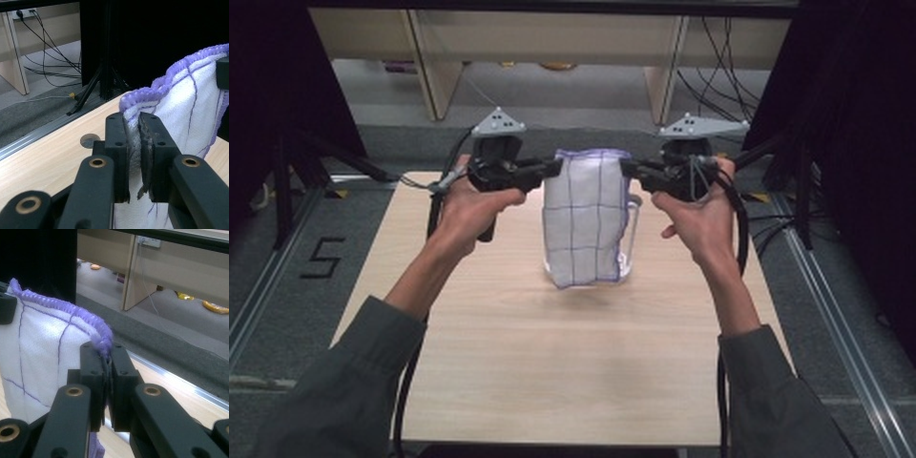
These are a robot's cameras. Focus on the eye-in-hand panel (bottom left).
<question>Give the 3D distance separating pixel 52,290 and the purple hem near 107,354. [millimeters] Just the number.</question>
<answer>1576</answer>
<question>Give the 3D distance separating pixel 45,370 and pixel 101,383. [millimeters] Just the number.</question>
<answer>79</answer>
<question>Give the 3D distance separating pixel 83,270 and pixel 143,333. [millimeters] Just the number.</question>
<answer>1334</answer>
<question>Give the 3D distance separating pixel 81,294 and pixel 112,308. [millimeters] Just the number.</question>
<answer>397</answer>
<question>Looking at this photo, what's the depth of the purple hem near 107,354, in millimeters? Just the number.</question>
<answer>97</answer>
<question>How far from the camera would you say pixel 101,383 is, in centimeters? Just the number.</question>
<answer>7.9</answer>
